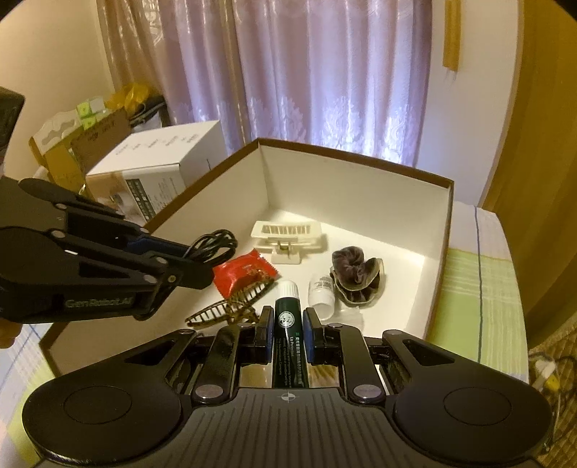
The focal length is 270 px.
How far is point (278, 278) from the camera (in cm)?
32.0
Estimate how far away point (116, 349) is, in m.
0.216
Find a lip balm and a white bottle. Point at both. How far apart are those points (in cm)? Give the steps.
Lip balm: pixel (289, 361), depth ~ 10.3 cm
White bottle: pixel (321, 286), depth ~ 26.7 cm
Gap in the image plane ~ 3.4 cm
Depth gap = 26.7 - 10.3 = 16.4 cm
Total distance = sqrt(gap in the image plane**2 + depth gap**2) = sqrt(3.4**2 + 16.4**2) = 16.7 cm
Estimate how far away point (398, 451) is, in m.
0.037
